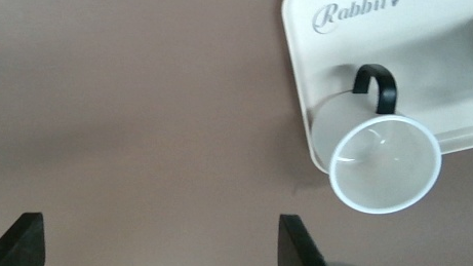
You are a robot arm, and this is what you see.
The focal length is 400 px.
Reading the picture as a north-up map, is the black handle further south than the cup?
no
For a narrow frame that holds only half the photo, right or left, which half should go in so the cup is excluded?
left
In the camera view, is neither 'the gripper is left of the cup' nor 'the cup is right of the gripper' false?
yes
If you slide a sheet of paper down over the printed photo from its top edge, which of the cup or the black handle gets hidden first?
the black handle
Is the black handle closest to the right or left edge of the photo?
right
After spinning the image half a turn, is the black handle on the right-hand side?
no
